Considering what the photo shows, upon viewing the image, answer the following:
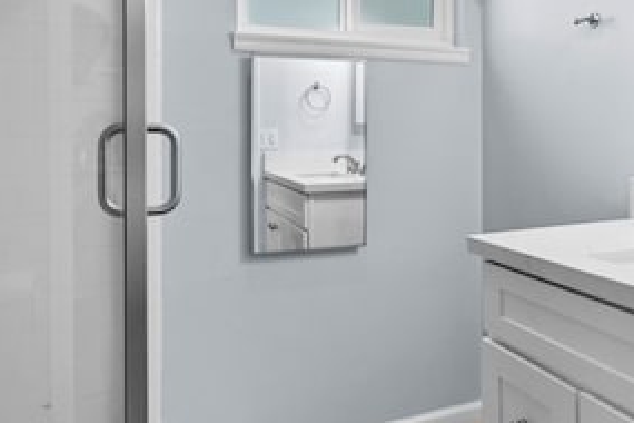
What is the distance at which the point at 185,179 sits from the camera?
1.85 m

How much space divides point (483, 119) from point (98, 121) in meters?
1.44

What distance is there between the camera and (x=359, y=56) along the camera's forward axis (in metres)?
1.97

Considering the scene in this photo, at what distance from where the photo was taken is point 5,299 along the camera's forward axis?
1.37 meters

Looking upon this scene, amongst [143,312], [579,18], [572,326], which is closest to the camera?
[572,326]

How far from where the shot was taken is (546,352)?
115 cm

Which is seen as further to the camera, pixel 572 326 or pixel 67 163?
pixel 67 163

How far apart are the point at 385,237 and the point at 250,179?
1.77 ft

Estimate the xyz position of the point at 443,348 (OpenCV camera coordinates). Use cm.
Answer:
(49, 49, 225)

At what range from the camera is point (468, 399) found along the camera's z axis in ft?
7.57

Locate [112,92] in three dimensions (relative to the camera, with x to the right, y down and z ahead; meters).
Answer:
(-0.42, -0.26, 1.24)

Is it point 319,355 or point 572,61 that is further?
point 319,355

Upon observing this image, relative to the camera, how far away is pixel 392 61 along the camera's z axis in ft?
6.64

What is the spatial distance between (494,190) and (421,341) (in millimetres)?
618

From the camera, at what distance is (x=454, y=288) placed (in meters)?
2.24

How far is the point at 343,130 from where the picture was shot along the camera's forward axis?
1.98 m

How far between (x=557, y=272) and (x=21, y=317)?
113 centimetres

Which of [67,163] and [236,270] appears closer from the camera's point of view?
[67,163]

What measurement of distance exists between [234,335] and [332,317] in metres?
0.33

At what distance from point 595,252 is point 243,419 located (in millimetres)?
1287

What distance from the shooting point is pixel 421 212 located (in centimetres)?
216

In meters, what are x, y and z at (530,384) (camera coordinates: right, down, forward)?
(0.43, 0.34, 1.20)

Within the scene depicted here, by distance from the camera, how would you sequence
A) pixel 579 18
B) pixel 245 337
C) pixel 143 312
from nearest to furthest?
pixel 143 312 < pixel 579 18 < pixel 245 337
